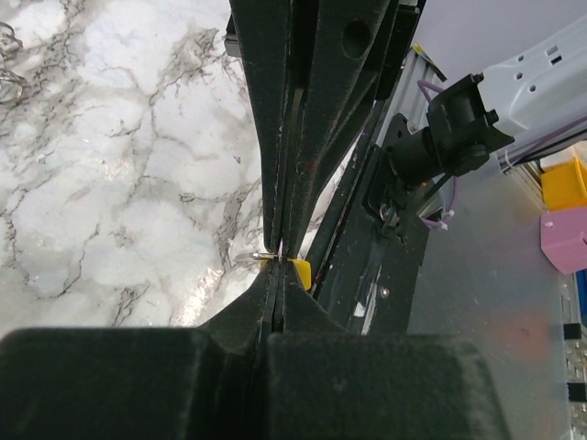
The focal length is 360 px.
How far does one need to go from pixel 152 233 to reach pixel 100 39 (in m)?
0.172

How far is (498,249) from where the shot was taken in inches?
23.52

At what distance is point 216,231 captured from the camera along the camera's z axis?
0.305m

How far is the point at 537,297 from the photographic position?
24.84 inches

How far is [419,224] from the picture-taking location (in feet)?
1.579

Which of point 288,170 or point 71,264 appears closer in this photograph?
point 288,170

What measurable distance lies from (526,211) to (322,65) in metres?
0.776

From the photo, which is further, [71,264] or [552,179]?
[552,179]

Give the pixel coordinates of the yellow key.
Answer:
(301, 269)

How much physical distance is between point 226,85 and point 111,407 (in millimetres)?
372

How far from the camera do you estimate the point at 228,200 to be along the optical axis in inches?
12.68

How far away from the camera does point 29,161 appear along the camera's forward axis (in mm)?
239

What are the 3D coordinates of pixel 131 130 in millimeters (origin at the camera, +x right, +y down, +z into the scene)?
(-133, -76, 289)

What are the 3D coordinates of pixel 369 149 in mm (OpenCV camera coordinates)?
(97, -99, 476)

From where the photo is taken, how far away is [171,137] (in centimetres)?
30.8

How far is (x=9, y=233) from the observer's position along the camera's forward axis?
0.722 feet

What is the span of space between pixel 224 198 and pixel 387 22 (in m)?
0.228

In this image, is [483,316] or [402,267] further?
[483,316]
